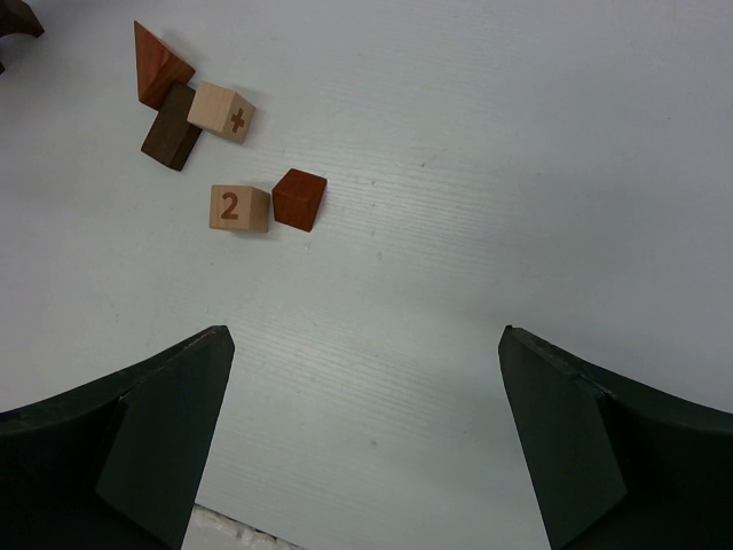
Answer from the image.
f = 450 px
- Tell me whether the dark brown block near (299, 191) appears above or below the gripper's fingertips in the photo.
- above
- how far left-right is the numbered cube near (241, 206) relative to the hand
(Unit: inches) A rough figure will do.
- left: 3 inches
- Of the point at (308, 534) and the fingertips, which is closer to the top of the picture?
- the fingertips
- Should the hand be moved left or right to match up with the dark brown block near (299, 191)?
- left
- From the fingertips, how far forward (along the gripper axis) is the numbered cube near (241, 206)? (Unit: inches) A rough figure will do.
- 6 inches
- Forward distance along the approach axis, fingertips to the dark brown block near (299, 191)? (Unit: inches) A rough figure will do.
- 6 inches
